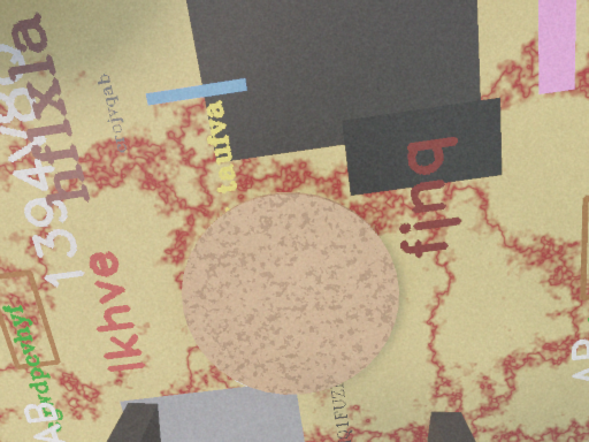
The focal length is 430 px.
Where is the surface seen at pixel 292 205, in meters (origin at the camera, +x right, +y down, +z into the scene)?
(-0.001, -0.006, 0.162)

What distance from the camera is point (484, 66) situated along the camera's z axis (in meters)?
0.152

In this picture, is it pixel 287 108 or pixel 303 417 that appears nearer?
pixel 287 108

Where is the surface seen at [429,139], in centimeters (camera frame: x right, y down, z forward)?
(5.0, -3.0, 15.9)

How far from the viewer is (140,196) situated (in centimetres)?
16.6

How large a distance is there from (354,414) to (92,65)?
175mm

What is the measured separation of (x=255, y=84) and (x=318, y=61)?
0.077 ft

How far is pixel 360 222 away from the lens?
0.163 m

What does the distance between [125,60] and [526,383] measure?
0.205 meters

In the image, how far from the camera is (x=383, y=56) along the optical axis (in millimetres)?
152

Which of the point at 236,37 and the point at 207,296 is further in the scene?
the point at 207,296

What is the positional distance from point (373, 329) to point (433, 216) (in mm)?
51

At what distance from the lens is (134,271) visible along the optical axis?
0.174 m

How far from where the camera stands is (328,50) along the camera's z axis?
15.2 cm

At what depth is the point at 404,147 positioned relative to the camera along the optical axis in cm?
16.0

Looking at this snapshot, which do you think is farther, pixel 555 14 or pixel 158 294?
pixel 158 294

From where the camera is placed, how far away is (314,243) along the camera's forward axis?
0.165 metres

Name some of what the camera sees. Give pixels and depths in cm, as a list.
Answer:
- coaster (290,294): 17.1 cm
